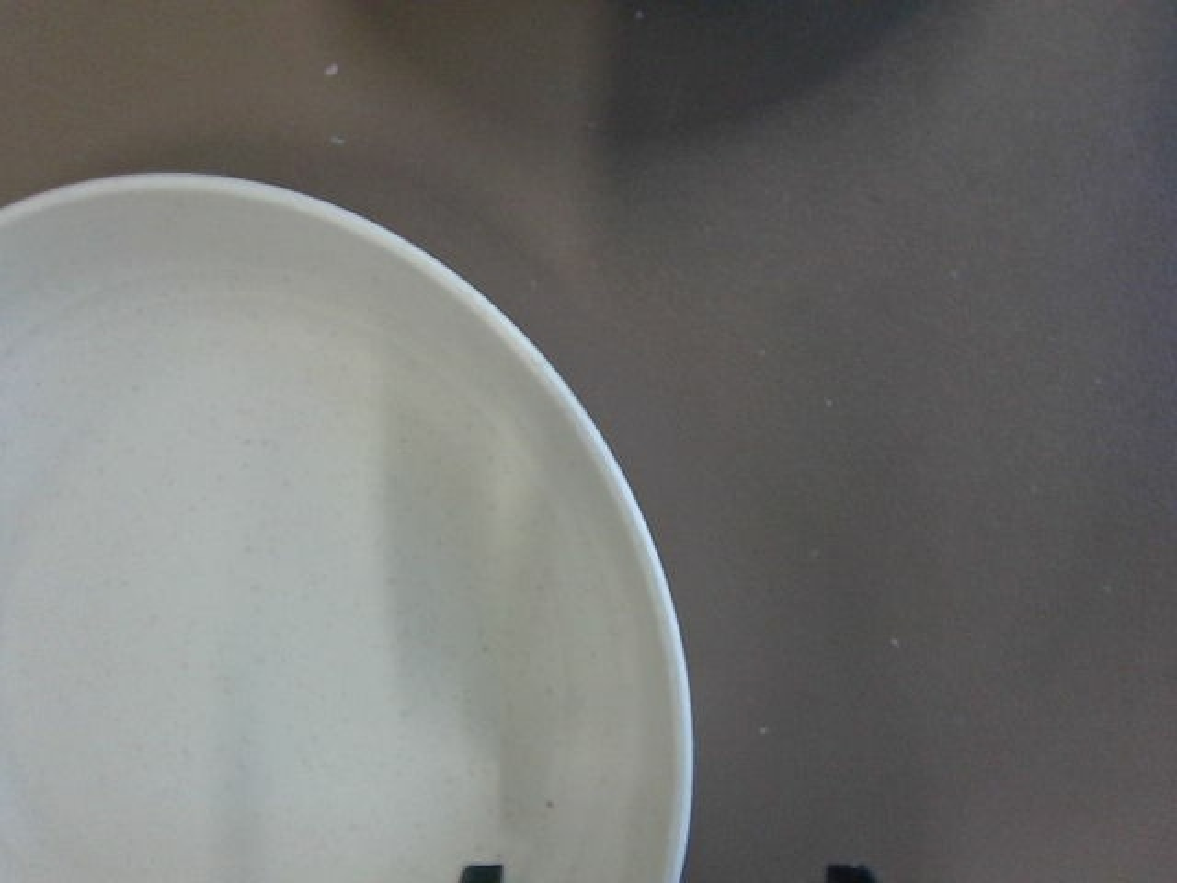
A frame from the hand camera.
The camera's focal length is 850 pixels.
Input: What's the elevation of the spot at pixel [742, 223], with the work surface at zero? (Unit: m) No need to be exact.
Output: 0.00
